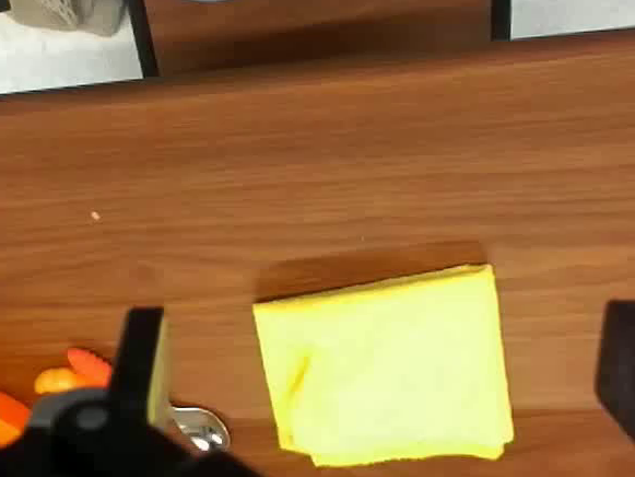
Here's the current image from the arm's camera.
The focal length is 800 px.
Tell which is farther away: the surface at (x=434, y=275) or the surface at (x=620, y=375).
the surface at (x=434, y=275)
distance from camera to the surface at (x=559, y=68)? Round it.
44 cm
The surface at (x=402, y=124) vs the surface at (x=128, y=347): how much deeper into the scene is the first? Round it.
32 cm
